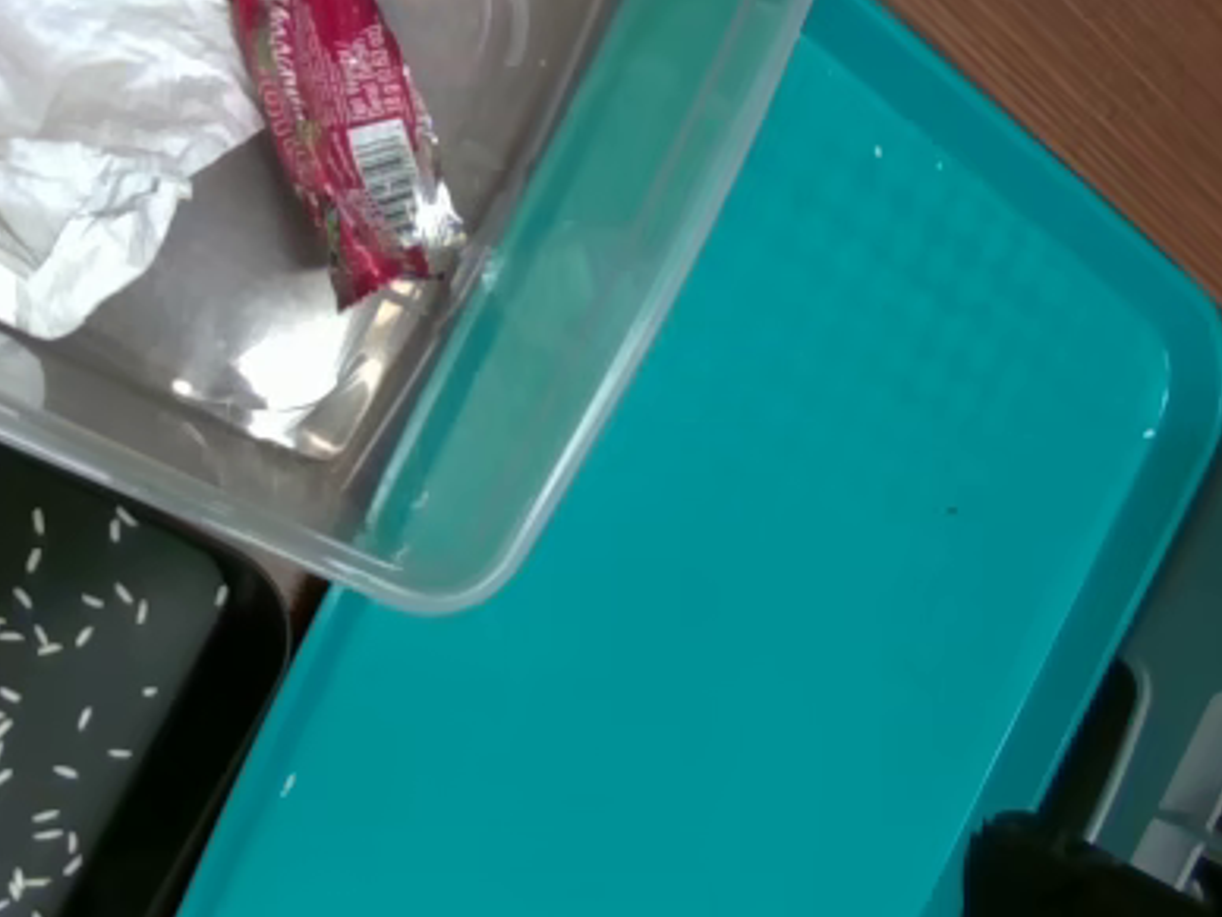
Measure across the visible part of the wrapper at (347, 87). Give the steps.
True size ≈ 3.6 cm
Edge pixels: (264, 117), (404, 67)
Size in pixels = √((404 − 264)² + (117 − 67)²) = 149 px
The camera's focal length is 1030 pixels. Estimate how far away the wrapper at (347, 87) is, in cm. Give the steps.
Depth = focal length × true size ÷ size in pixels = 1030 × 3.6 ÷ 149 = 24.9 cm
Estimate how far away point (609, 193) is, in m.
0.24
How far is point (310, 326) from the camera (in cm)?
27.7
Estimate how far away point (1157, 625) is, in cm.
39.8
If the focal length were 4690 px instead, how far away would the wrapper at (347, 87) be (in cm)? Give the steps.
Depth = focal length × true size ÷ size in pixels = 4690 × 3.6 ÷ 149 = 113.3 cm
